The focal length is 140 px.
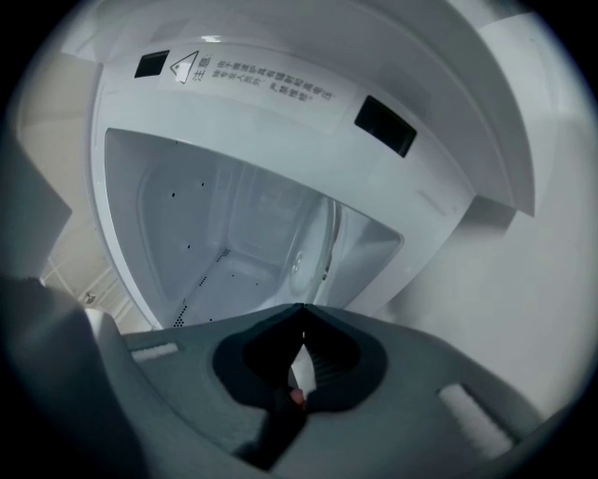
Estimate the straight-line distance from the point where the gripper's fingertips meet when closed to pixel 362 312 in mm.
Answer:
62

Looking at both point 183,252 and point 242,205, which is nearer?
point 183,252

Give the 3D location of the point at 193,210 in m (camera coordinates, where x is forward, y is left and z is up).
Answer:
(0.208, 0.189, 0.043)

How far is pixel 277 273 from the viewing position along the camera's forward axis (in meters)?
0.386

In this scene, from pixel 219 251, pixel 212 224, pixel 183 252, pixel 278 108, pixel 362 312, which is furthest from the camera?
pixel 219 251

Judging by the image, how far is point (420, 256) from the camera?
0.071 m

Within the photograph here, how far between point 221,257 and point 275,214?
183mm

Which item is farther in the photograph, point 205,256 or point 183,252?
point 205,256

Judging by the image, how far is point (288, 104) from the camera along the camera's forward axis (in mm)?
38

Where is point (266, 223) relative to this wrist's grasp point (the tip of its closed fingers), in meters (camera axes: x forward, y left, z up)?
(0.230, 0.080, 0.084)

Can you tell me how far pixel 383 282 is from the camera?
8.1 cm

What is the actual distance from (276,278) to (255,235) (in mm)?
130

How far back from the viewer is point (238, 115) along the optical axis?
0.130 ft

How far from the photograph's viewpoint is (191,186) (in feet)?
0.605

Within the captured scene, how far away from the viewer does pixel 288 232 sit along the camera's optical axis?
350mm

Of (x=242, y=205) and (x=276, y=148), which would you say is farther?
(x=242, y=205)

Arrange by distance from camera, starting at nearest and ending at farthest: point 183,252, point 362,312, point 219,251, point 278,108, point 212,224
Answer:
point 278,108 < point 362,312 < point 183,252 < point 212,224 < point 219,251

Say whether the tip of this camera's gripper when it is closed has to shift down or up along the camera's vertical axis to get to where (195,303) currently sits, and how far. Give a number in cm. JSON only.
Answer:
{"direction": "down", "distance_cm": 8.9}

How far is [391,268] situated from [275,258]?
34.9cm

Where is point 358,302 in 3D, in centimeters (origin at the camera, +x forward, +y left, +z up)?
(9.2, -4.0, -4.8)

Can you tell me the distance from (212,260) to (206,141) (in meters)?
0.340

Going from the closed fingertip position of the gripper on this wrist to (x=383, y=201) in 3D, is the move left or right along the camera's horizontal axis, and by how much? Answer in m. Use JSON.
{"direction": "right", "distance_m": 0.042}

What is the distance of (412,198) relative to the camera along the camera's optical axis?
55mm

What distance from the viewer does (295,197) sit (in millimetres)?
304

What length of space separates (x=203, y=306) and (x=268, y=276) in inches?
6.95

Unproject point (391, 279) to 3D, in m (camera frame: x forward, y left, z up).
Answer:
(0.080, -0.057, -0.028)

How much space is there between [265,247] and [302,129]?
353 mm
